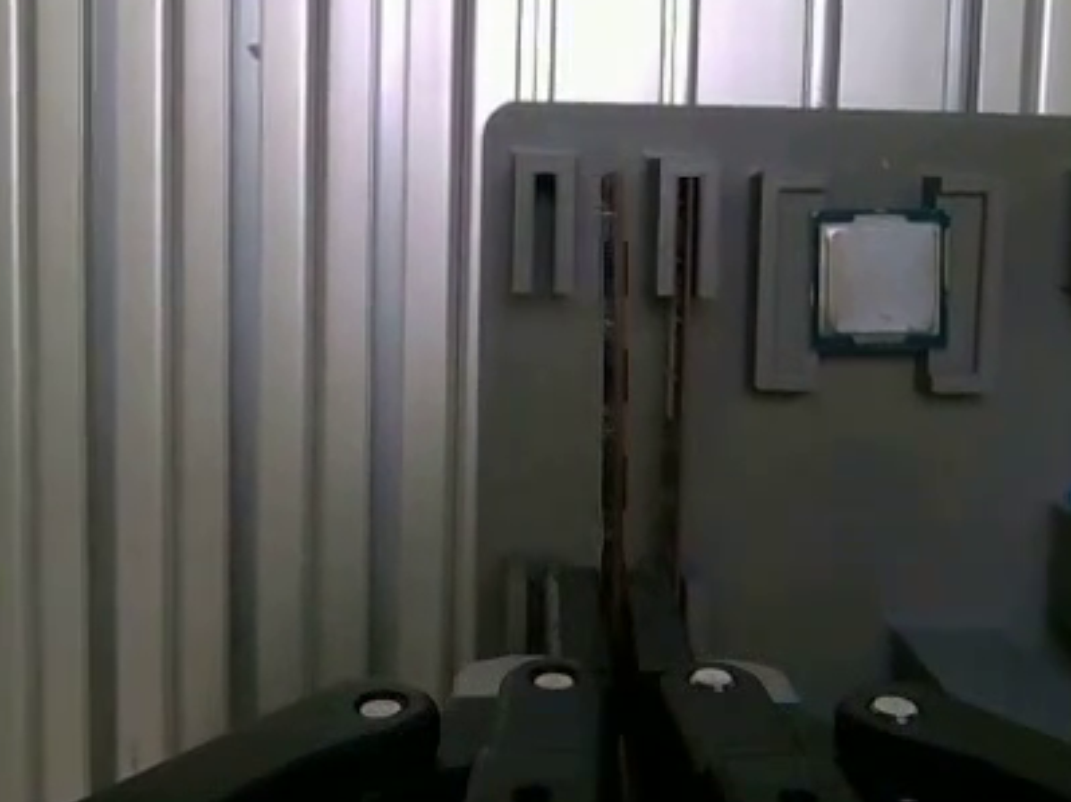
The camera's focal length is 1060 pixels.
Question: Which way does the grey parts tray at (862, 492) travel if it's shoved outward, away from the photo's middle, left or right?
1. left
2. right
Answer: 2

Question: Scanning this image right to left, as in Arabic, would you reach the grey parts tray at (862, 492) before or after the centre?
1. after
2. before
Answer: 2

